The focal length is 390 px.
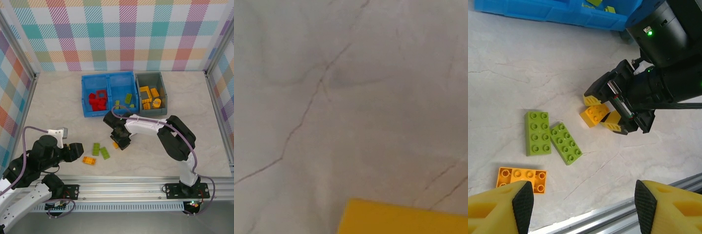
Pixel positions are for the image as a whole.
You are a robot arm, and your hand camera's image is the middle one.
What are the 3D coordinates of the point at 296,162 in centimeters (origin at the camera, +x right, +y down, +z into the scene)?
(-1.1, 0.9, 8.3)

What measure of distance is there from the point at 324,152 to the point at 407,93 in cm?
2.2

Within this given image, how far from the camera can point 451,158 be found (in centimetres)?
7.4

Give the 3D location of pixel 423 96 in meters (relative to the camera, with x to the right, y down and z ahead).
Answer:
(0.013, -0.004, 0.069)

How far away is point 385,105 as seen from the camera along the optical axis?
72mm

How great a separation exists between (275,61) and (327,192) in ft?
0.10

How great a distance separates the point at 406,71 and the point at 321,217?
0.135ft

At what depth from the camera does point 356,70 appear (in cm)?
7.0

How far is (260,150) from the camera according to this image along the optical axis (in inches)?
3.29

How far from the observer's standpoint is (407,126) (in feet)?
0.24

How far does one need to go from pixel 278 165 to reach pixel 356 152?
1.8cm

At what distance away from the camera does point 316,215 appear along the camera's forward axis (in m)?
0.09

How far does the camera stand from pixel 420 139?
0.242ft

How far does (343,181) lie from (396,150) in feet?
0.05

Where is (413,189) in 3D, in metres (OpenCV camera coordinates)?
(0.013, 0.015, 0.080)

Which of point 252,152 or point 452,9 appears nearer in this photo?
point 452,9

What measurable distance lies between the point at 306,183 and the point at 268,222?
0.02 meters

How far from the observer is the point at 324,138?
0.08 meters

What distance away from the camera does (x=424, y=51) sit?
6.5 centimetres
